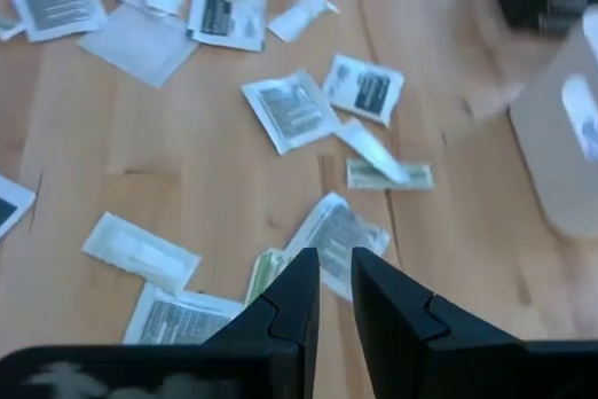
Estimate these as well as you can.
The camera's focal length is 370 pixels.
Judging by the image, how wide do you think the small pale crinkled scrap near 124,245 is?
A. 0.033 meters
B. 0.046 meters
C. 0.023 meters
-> C
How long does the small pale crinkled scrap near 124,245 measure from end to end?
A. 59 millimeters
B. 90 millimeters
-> A
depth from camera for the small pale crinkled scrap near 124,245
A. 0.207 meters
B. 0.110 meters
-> A
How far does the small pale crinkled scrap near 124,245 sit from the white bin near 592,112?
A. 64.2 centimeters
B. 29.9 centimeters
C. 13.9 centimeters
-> B
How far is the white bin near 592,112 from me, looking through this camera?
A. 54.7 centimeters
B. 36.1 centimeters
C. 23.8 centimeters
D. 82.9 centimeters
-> C
